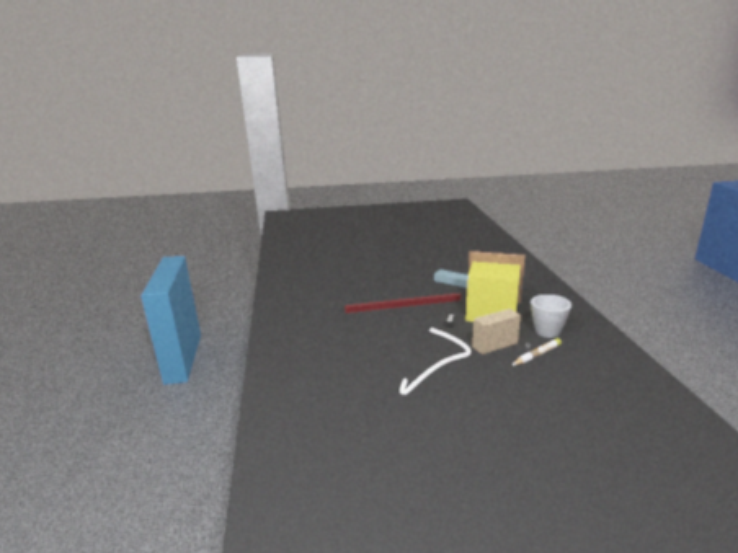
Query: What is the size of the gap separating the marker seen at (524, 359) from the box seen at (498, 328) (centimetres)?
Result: 5
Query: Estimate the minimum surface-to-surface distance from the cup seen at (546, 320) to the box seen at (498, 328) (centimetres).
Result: 4
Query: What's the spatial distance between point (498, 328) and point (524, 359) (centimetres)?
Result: 8
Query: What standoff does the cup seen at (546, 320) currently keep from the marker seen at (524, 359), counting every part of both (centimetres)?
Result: 2
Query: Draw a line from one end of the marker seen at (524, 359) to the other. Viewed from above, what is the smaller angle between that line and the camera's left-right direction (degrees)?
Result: 35
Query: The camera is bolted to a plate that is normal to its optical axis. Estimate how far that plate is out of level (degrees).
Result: 67
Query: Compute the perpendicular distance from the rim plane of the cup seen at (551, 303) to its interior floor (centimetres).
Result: 6
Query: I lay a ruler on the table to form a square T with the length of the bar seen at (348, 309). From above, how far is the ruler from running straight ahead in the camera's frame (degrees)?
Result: 10
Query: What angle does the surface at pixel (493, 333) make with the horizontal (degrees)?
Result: 90
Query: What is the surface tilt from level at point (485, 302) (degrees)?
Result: 90
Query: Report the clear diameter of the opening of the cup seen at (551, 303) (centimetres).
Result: 6
